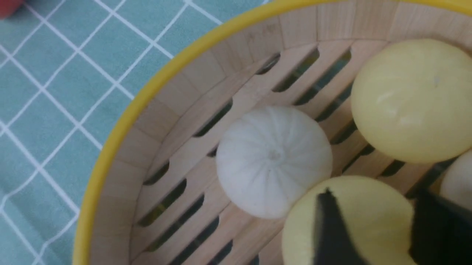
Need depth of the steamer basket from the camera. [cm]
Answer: 15.3
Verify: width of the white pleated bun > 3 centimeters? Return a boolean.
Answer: true
